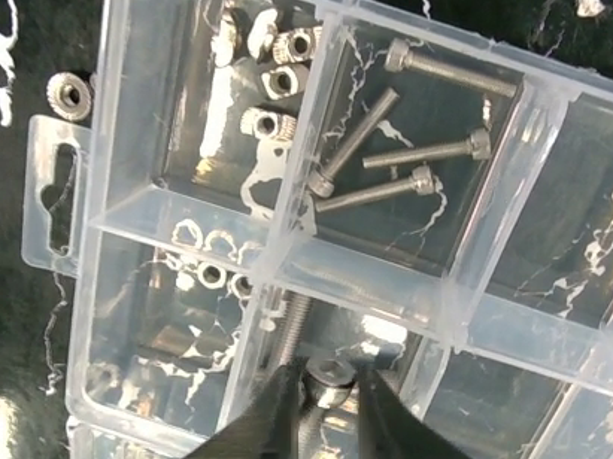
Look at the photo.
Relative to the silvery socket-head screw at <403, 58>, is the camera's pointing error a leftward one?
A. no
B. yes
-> B.
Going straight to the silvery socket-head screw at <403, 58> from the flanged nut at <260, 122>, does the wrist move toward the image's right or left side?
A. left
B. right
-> B.
